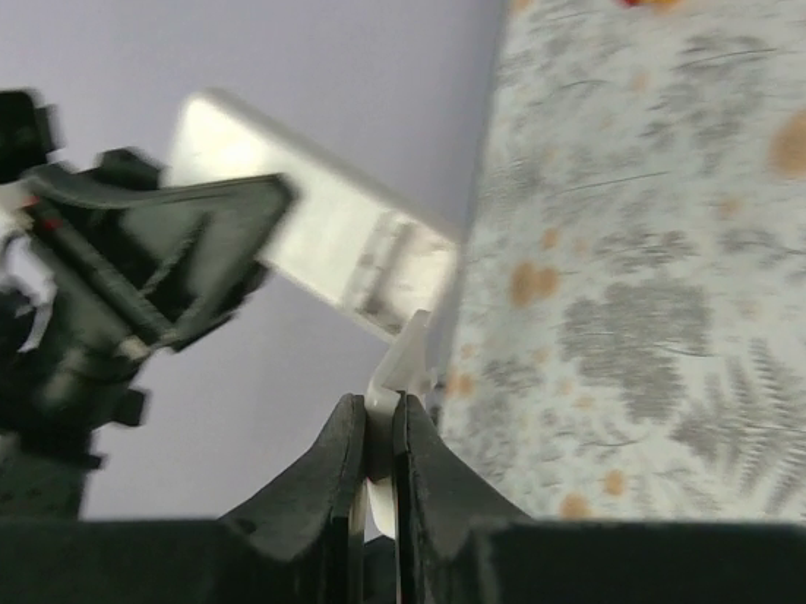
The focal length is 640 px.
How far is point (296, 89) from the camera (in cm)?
71.2
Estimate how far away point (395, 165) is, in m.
0.768
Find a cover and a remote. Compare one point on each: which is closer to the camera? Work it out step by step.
Cover: at (400, 386), depth ≈ 14.8 cm
Remote: at (324, 237), depth ≈ 25.6 cm
Depths: 14.8 < 25.6
Closer: cover
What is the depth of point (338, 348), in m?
0.791
